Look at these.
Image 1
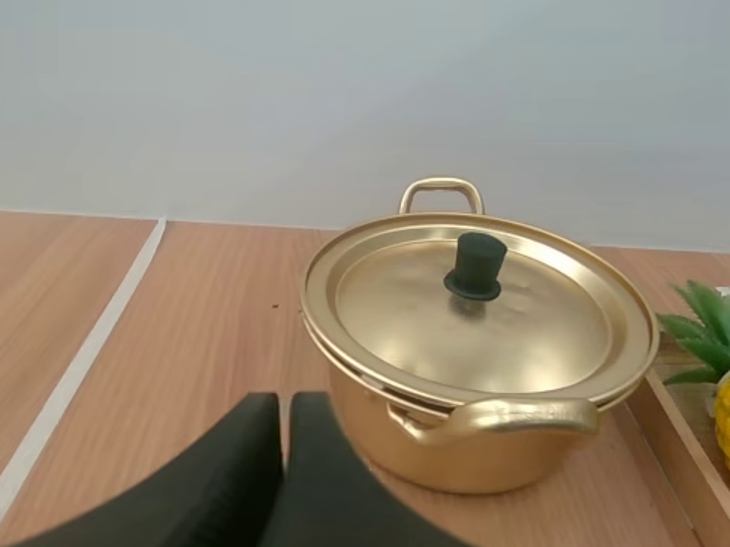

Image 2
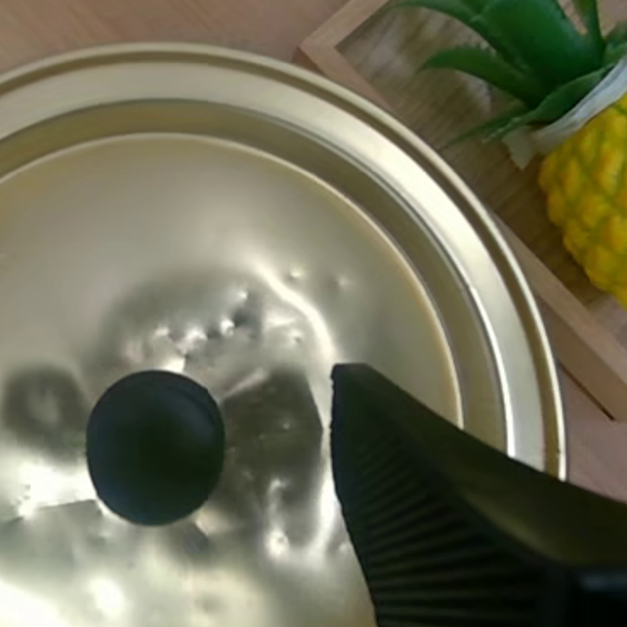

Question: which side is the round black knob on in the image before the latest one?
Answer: Right

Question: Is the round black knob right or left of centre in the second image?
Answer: Left

